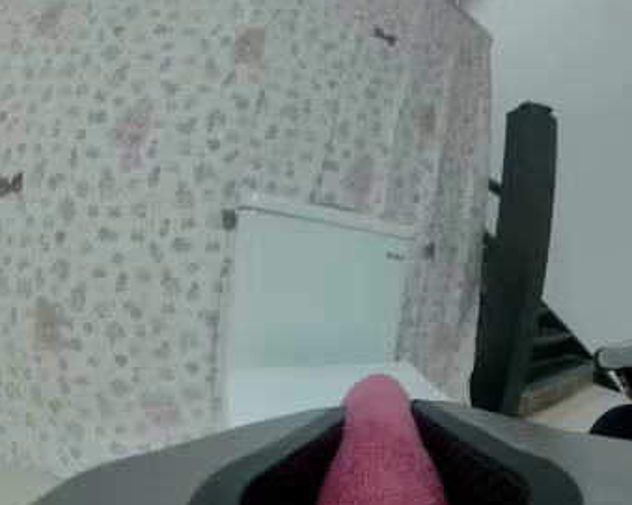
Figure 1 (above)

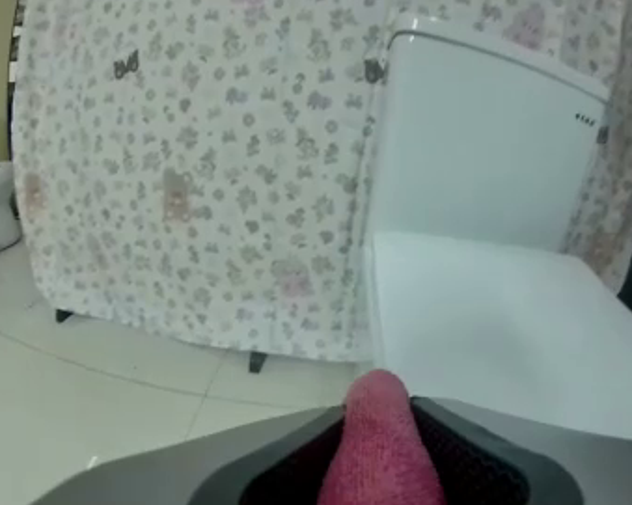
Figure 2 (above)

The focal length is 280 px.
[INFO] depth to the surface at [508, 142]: 31.7 cm
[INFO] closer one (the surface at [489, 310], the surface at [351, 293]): The surface at [489, 310]
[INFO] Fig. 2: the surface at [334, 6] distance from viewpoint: 46.3 cm
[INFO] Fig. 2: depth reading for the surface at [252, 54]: 52.7 cm
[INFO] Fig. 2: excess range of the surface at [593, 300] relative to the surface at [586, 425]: 11.7 cm
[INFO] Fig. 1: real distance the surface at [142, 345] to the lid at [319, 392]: 47.1 cm
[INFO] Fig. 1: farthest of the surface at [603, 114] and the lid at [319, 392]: The surface at [603, 114]
